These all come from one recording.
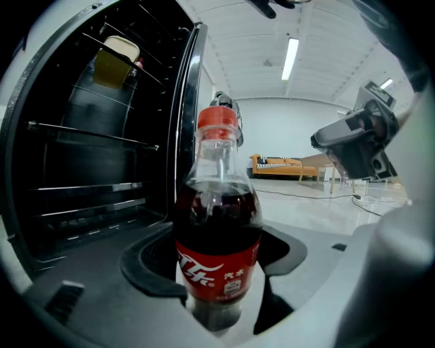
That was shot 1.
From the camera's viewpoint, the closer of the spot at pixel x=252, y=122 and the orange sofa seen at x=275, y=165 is the orange sofa seen at x=275, y=165.
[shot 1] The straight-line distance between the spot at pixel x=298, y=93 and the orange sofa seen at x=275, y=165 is 2.8 meters.
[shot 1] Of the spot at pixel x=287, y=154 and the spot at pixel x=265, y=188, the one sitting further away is the spot at pixel x=287, y=154.
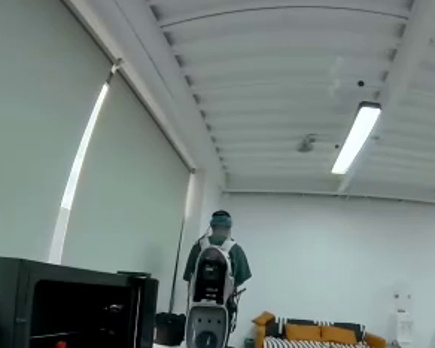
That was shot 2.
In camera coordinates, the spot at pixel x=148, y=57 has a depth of 1.8 meters.
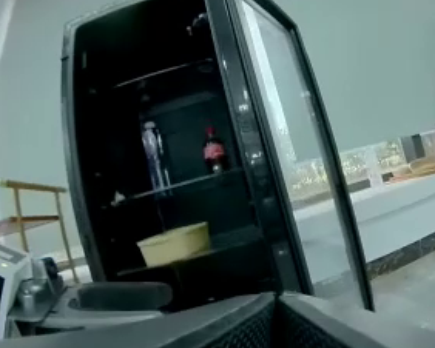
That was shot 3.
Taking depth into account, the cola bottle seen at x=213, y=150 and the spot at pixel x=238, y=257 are 0.3 meters apart.
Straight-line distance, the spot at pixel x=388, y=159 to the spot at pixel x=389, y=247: 0.5 meters.
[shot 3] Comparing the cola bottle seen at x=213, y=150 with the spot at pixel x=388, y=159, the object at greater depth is the spot at pixel x=388, y=159.
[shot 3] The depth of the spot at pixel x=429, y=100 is 1.1 meters.
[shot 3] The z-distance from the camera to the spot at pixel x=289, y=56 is 0.6 meters.
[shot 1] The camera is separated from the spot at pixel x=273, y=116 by 2.8 meters.
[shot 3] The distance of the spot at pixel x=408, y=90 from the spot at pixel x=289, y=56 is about 1.1 meters.
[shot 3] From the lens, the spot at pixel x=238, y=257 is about 0.7 meters away.
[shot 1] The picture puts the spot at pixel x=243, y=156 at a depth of 3.2 meters.
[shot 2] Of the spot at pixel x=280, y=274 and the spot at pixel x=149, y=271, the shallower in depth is the spot at pixel x=149, y=271.
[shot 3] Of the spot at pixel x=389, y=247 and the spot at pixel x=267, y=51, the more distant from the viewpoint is the spot at pixel x=389, y=247.
